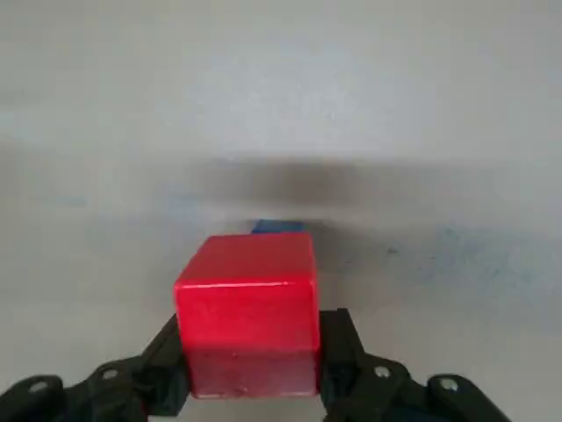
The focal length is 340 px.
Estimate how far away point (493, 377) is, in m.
0.255
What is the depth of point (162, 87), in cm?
22.9
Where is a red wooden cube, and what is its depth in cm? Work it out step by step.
Position in the image: (248, 308)
Endpoints: (177, 323), (319, 310)
Apparent size = √((319 − 177)² + (323 − 310)²) = 143 px
Actual size ≈ 4.7 cm
Distance from the camera = focal length × actual size ÷ apparent size = 340 × 4.7 ÷ 143 = 11.2 cm
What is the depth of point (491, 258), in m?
0.238
